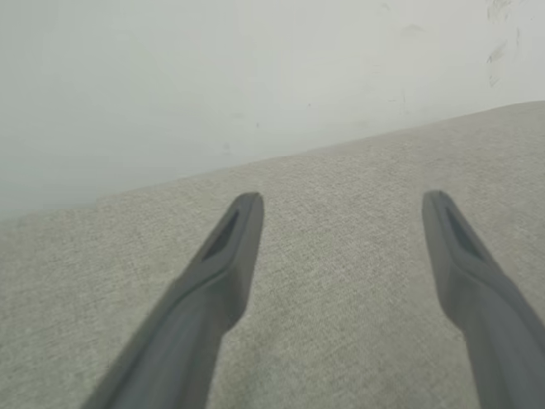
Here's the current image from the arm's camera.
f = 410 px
[request] Check which of the point at [332, 403] and the plain white wall near [162, 16] is farther from the camera.
[reply] The plain white wall near [162, 16]
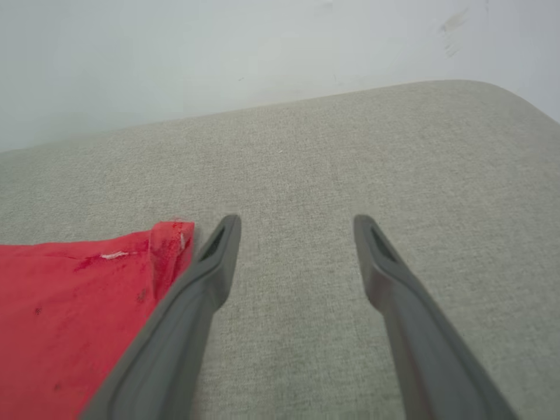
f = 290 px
[request] Check which of the point at [52, 385] and the white wall near [213, 52] is farther from the camera.
[reply] The white wall near [213, 52]
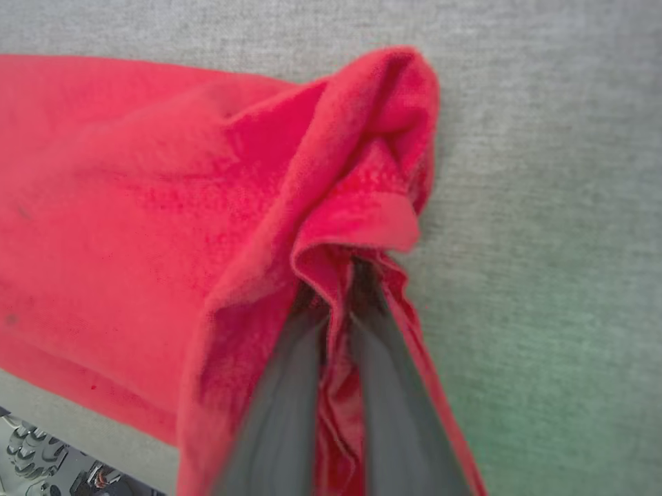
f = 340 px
[request] Check which of the point at [61, 363] and the point at [556, 386] is farther from the camera.
[reply] The point at [61, 363]
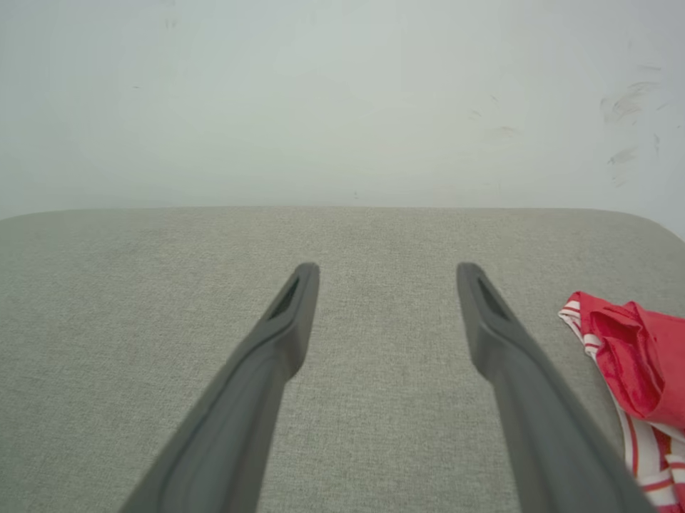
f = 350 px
[request] Check which of the point at [36, 450] and the point at [475, 92] is farther from the camera.
[reply] The point at [475, 92]
